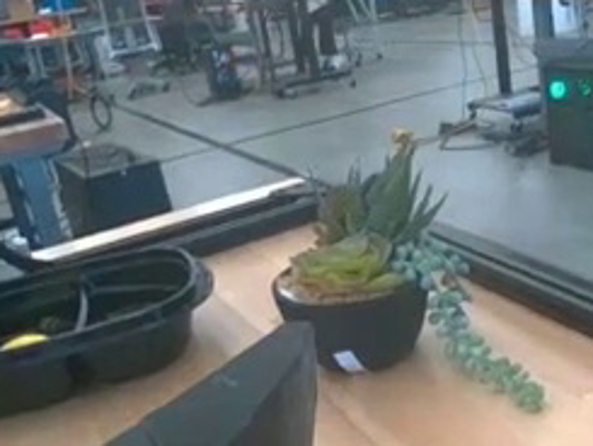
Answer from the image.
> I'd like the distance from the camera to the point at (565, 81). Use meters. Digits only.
3.16
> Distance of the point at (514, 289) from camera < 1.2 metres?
yes
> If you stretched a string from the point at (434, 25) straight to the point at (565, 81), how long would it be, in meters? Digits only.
1.63
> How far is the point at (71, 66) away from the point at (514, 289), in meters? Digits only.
4.23
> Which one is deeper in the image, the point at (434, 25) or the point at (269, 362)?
point at (434, 25)
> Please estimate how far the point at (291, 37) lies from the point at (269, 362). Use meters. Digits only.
4.72
